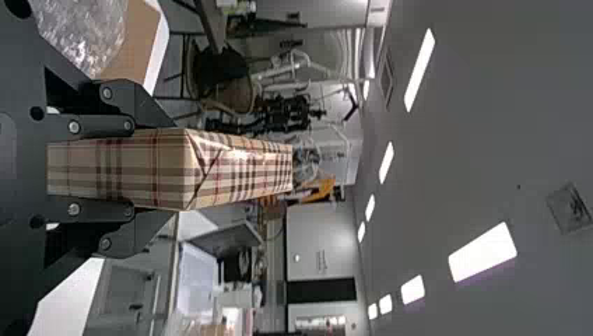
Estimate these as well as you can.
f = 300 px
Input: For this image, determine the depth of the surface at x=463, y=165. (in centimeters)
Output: About 293.0 cm.
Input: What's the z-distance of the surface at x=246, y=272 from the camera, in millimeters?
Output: About 1497 mm.
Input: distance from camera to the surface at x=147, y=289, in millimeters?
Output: About 1893 mm.
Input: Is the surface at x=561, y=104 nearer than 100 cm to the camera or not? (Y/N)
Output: N.
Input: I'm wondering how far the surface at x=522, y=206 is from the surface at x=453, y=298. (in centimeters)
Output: About 145.8 cm.
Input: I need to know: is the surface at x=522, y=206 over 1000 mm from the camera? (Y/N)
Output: Y.
